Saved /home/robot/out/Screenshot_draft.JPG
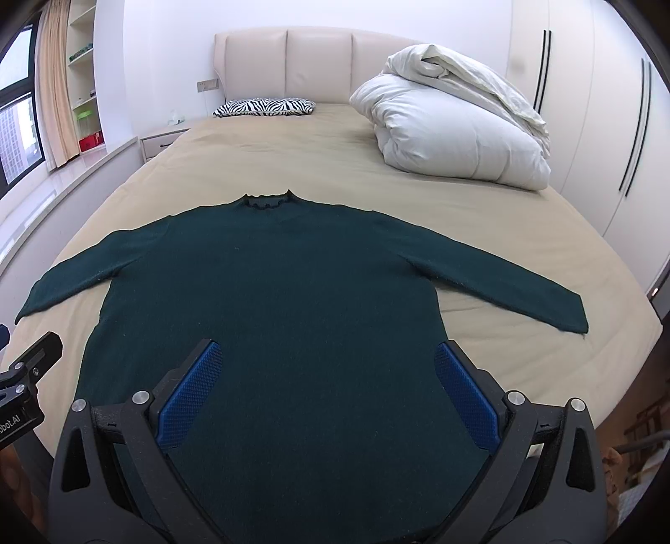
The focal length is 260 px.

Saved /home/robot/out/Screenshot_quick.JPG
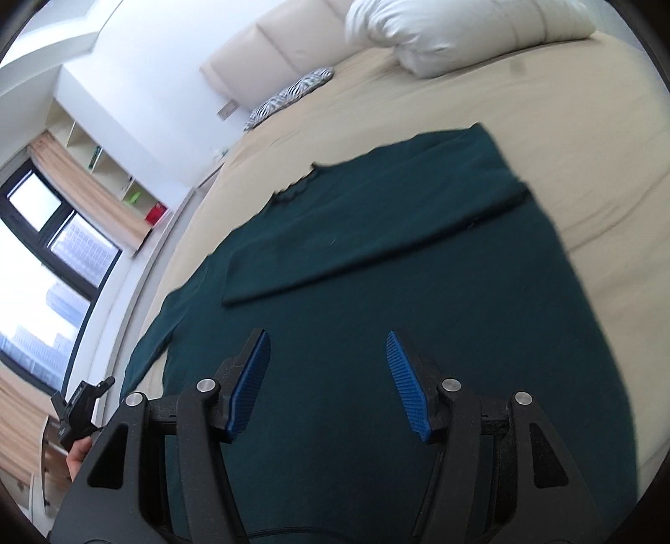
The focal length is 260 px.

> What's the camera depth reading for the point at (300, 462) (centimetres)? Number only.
15.2
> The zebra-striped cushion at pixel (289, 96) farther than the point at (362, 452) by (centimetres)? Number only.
95.1
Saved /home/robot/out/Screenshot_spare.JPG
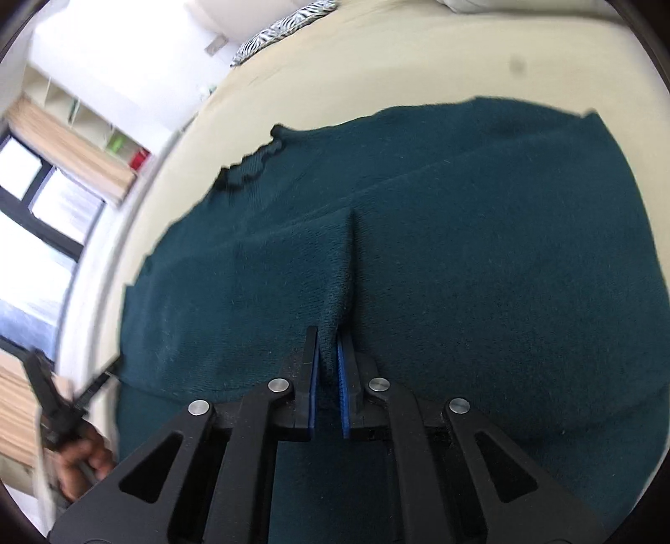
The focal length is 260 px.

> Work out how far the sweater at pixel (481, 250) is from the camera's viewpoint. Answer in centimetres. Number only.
10.3
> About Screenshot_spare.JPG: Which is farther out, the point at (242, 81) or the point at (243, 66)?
point at (243, 66)
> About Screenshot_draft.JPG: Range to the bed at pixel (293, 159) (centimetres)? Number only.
70.0
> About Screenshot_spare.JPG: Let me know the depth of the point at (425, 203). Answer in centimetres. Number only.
12.7
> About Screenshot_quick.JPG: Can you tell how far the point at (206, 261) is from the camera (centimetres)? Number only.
42.6
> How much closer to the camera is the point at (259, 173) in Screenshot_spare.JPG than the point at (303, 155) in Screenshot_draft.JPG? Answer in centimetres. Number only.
51.2
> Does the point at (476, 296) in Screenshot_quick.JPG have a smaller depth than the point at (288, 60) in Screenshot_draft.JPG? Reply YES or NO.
YES
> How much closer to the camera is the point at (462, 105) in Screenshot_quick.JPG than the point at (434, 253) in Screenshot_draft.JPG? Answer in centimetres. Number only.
13.4
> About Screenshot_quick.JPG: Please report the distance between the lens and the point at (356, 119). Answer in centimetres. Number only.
45.6
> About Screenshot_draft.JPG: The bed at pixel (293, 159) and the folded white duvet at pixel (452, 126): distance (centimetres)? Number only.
44.9
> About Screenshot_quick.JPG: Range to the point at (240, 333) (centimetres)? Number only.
25.9
